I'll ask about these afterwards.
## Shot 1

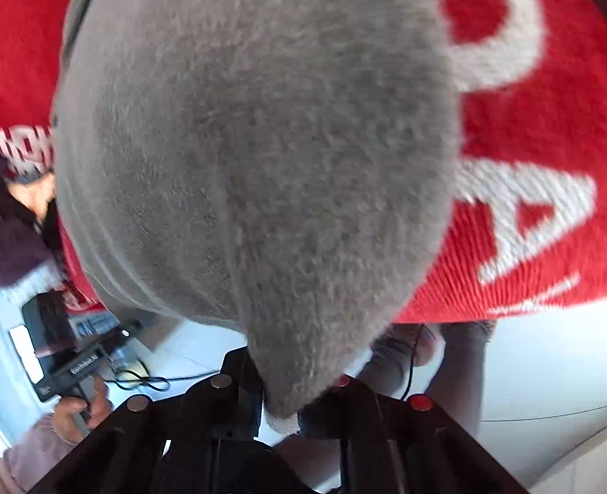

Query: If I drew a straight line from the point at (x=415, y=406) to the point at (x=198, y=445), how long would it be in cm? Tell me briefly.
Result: Looks like 6.3cm.
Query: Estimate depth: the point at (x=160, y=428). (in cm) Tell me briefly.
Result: The camera is 6.0cm from the point at (x=160, y=428).
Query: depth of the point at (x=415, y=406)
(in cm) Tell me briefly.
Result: I'd estimate 6.8cm.
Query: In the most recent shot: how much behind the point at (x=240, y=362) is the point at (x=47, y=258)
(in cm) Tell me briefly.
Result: 56.9cm farther.
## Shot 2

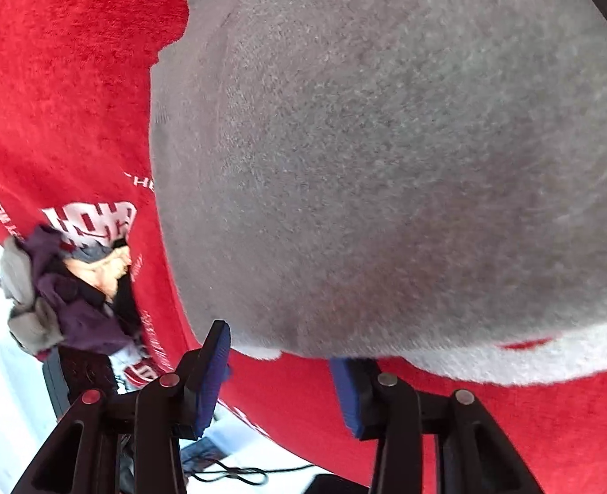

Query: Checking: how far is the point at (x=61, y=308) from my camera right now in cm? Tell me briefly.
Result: It's about 57.6cm away.
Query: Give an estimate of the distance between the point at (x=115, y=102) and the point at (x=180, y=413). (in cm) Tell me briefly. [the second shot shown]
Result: I'd say 35.2cm.
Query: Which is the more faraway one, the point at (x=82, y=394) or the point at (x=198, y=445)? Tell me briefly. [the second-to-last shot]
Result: The point at (x=82, y=394), by depth.
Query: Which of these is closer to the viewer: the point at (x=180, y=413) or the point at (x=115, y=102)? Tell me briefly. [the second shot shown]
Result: The closer one is the point at (x=180, y=413).
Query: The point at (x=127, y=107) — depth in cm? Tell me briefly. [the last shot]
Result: Roughly 26.0cm.
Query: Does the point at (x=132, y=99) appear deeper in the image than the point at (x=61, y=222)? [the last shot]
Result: Nope
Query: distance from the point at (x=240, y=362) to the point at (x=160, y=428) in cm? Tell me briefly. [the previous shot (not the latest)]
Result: 3.8cm
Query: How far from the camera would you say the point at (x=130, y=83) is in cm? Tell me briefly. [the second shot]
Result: Close to 22.6cm.
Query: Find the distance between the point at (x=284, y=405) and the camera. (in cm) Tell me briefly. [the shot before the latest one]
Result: The point at (x=284, y=405) sits about 7.9cm away.
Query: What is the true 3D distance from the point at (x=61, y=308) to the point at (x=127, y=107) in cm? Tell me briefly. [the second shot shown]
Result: Best guess: 71.3cm.
